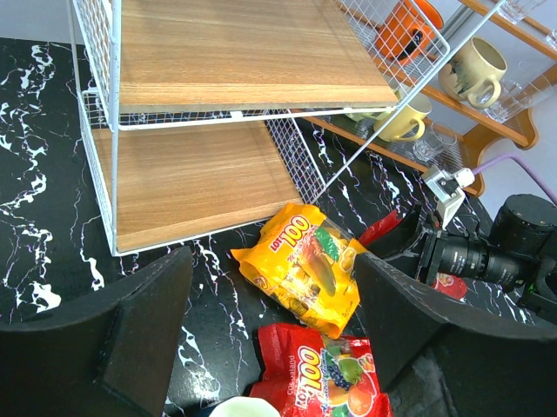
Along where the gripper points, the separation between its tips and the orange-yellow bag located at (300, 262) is 156 millimeters.
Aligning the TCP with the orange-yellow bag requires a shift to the right.
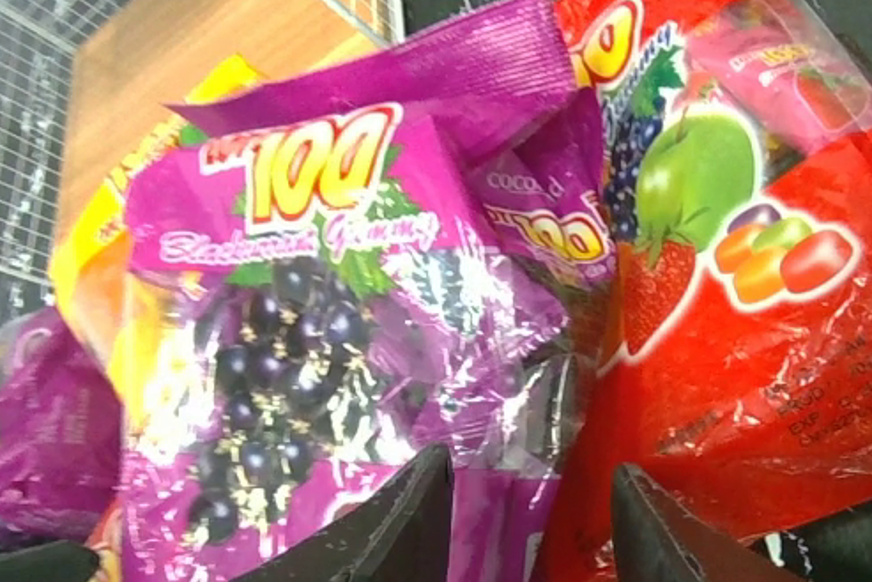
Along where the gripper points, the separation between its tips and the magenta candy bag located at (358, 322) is 38 millimeters.
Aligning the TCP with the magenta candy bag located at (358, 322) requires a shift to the left.
